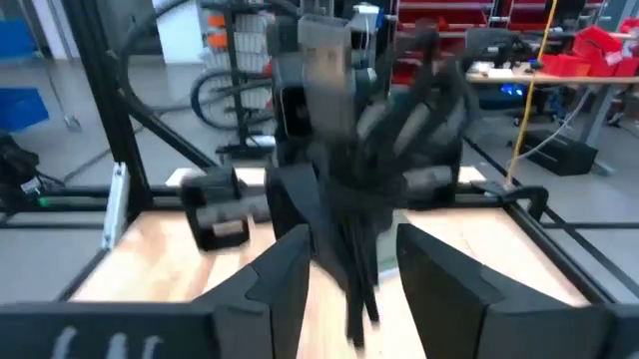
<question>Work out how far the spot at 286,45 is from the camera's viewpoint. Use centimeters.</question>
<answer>24.3 cm.</answer>
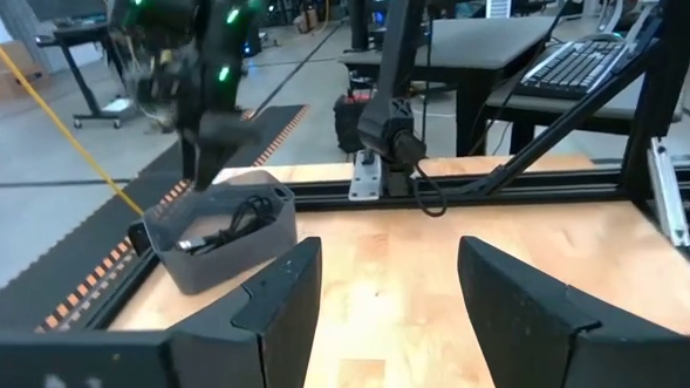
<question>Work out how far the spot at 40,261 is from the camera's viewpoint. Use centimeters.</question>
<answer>208.2 cm.</answer>
